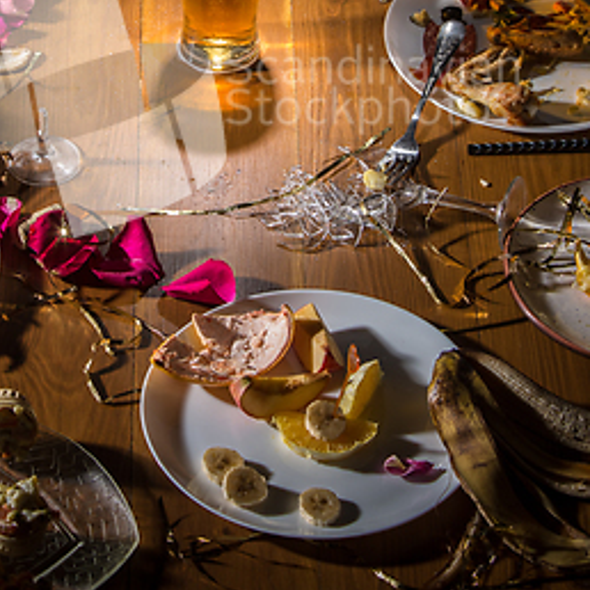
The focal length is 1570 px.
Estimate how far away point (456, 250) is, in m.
1.207
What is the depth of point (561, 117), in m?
1.269
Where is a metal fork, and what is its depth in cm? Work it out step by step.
Position in the image: (408, 138)
Endpoints: (389, 186), (458, 10)
Size in the image = √((458 − 389)² + (186 − 10)²) = 189 px
Actual size ≈ 15.1 cm
Distance = focal length × actual size ÷ size in the image = 1570 × 15.1 ÷ 189 = 125.4 cm
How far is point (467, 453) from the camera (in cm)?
104.6
